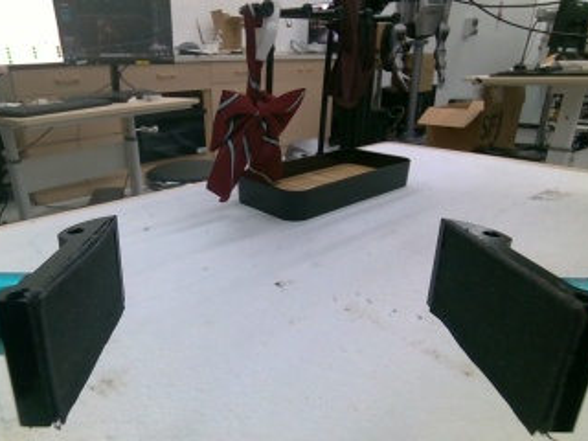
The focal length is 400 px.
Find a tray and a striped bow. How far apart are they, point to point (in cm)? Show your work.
Tray: at (326, 188), depth ≈ 38.2 cm
Striped bow: at (250, 138), depth ≈ 38.4 cm
Offset in the image plane ≈ 8.6 cm
Depth offset = 38.4 − 38.2 = 0.2 cm
Straight-line distance = √(offset in the image plane² + depth offset²) = √(8.6² + 0.2²) = 8.6 cm
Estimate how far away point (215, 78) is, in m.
2.90
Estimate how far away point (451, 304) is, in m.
0.09
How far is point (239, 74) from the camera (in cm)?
300.6
